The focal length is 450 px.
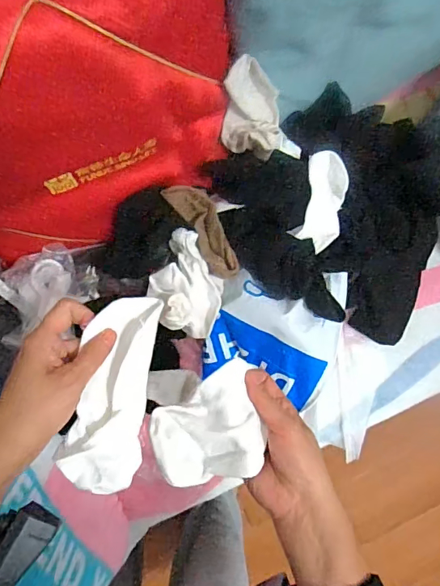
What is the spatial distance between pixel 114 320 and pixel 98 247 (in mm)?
211

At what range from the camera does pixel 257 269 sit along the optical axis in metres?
0.564

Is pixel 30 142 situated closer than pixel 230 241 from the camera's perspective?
Yes

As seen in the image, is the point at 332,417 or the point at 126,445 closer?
the point at 126,445

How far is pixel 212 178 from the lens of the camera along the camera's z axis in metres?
0.546

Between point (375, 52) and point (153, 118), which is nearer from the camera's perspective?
point (153, 118)

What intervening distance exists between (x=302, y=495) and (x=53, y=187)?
37.4cm

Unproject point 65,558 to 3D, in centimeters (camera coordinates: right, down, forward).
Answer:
(-16.8, 28.9, 49.1)

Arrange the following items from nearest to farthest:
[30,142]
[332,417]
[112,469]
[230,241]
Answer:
[112,469] → [30,142] → [230,241] → [332,417]

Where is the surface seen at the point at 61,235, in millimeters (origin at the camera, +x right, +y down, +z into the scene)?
(-184, -67, 526)

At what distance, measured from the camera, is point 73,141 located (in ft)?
1.420

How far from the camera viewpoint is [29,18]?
341 millimetres

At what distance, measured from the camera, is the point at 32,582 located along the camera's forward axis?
0.464 metres

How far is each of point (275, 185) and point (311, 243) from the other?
0.081m

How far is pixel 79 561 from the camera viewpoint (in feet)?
1.656

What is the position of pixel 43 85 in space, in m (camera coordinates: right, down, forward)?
(-0.148, -0.174, 0.377)

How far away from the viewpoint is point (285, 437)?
0.370 metres

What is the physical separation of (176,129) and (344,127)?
22.7cm

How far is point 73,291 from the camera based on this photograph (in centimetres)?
56.4

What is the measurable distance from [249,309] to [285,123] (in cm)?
23.3

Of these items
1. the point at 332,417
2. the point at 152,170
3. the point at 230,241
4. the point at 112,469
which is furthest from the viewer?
the point at 332,417

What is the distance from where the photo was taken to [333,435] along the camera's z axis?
659 millimetres

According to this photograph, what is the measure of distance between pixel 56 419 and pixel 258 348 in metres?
0.305
